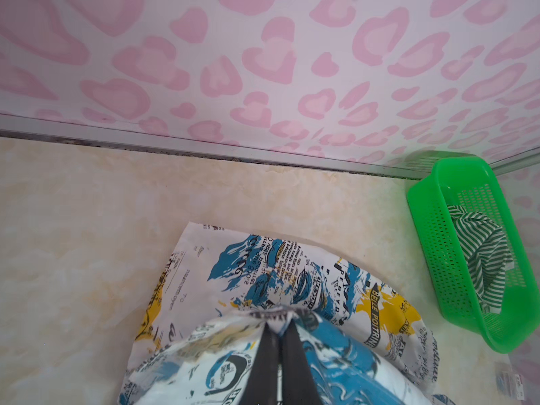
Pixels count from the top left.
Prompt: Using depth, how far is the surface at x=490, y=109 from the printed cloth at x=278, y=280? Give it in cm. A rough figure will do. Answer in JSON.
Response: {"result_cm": 47}

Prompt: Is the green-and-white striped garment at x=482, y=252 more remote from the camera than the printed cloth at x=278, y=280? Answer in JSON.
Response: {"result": true}

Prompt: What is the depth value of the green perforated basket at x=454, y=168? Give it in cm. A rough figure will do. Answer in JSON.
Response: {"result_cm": 53}

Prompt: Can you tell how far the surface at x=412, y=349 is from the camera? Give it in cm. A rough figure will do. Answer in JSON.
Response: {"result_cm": 39}

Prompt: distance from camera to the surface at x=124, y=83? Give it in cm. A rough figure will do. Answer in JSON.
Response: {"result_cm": 28}

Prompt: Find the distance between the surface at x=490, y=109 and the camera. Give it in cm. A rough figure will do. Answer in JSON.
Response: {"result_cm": 38}

